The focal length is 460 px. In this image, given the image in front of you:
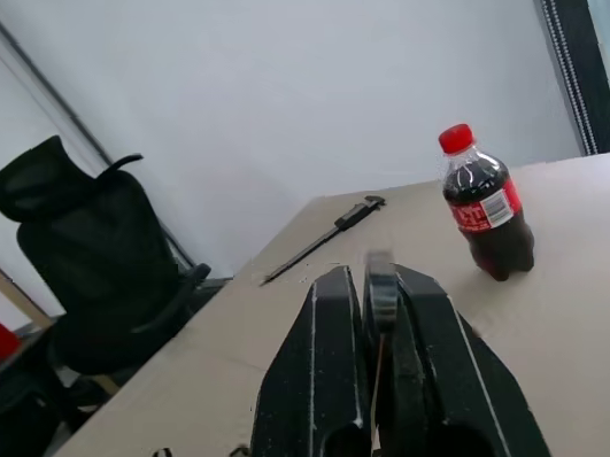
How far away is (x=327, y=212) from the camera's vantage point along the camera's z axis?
81.6 cm

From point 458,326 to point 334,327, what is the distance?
2.0 centimetres

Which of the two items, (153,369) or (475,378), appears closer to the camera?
(475,378)

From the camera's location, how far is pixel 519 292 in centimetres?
40.6

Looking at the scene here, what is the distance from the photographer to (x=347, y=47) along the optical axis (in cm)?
88.5

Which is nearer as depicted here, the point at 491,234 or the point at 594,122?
the point at 491,234

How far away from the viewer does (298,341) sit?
0.07 meters

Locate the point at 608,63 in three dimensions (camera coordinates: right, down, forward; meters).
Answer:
(0.448, -0.244, 0.654)

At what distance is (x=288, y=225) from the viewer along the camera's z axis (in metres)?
0.87

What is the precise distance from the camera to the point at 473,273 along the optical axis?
462mm

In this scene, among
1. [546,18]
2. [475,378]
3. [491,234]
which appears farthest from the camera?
[546,18]

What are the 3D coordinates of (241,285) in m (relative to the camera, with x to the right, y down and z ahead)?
(-0.106, 0.096, 0.769)

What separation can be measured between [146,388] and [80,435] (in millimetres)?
115

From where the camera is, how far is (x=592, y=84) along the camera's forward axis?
0.67 m

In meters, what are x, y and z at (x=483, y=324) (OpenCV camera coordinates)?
(0.161, 0.086, 0.399)

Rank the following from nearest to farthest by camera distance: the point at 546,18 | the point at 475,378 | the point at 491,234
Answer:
the point at 475,378, the point at 491,234, the point at 546,18

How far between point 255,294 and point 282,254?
0.10m

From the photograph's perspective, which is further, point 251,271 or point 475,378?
point 251,271

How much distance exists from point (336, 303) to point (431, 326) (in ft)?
0.06

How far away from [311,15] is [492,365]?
929 mm

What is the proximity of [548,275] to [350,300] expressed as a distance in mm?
390

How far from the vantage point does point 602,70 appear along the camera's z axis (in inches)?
25.69

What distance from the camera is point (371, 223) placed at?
690 millimetres
